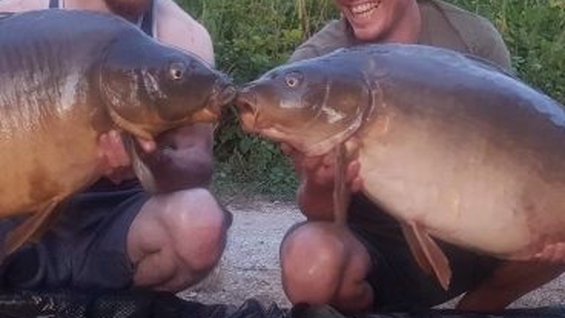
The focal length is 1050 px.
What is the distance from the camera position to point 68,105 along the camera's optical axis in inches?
66.4

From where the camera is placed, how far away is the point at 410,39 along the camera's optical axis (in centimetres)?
244

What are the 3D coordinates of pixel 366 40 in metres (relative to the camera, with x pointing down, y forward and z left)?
(-0.28, 2.44, -0.20)

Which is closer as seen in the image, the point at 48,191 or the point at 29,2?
the point at 48,191

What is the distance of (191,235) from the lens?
210cm

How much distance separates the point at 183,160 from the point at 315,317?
2.42 ft

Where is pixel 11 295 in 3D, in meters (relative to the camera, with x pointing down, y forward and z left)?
(0.25, 1.90, 0.49)

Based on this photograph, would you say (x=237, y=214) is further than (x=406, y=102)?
Yes

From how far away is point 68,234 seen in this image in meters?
2.28

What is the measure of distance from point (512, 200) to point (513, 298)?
0.49m

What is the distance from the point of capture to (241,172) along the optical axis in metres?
4.96

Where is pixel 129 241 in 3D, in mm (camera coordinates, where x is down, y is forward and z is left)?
(176, 2223, 324)

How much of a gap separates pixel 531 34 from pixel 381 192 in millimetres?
3972

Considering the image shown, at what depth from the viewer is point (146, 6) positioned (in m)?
2.47

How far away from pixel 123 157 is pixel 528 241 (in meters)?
0.69

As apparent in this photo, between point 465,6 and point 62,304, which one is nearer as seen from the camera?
point 62,304

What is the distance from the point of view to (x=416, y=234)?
1.73 m

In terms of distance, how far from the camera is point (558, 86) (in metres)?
5.35

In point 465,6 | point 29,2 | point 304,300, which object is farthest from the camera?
point 465,6

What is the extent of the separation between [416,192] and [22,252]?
90cm

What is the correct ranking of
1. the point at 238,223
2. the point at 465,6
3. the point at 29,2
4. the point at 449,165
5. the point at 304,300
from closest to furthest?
the point at 449,165
the point at 304,300
the point at 29,2
the point at 238,223
the point at 465,6

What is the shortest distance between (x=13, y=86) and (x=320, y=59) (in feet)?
1.64

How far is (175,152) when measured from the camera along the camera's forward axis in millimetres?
2288
